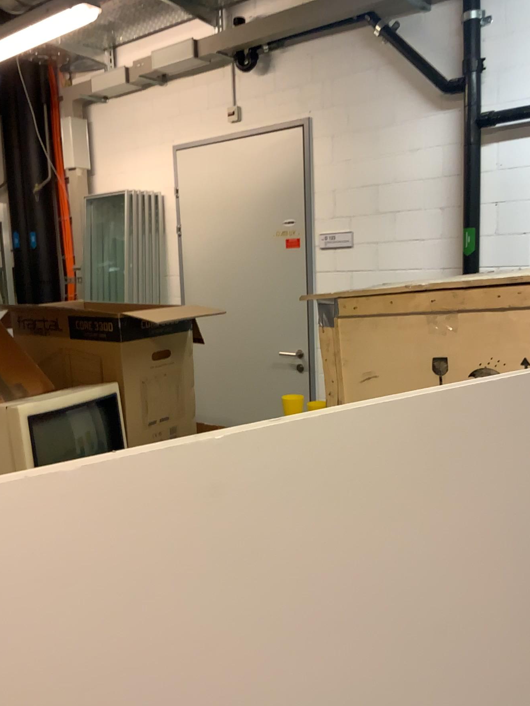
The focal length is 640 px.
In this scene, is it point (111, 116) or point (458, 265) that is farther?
point (111, 116)

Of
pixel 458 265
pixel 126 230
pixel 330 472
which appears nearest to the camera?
pixel 330 472

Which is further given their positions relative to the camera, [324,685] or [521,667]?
[521,667]

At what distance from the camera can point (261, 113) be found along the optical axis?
3.76 meters

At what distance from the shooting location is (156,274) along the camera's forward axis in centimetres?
436

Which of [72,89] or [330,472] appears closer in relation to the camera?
[330,472]

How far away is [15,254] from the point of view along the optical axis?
14.5 ft

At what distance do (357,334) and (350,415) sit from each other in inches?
33.8

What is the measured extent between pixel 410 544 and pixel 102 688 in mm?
437

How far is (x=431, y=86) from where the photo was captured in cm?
308

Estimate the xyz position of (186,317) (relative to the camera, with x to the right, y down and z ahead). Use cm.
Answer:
(-27, -12, 219)

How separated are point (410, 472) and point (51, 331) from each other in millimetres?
1505

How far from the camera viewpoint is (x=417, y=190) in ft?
10.5

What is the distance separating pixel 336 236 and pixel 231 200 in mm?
817

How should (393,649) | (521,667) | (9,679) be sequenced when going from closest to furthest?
(9,679)
(393,649)
(521,667)

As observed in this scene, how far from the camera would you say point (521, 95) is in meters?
2.83

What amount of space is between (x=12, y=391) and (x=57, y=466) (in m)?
1.38

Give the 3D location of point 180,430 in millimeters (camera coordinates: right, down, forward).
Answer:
(-277, 254, 2105)

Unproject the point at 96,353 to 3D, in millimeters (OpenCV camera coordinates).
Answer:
(-535, -1, 2039)

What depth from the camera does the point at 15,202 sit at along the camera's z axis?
174 inches

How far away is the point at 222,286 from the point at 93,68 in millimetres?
1851

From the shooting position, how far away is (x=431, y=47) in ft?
10.1

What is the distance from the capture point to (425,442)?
90 centimetres
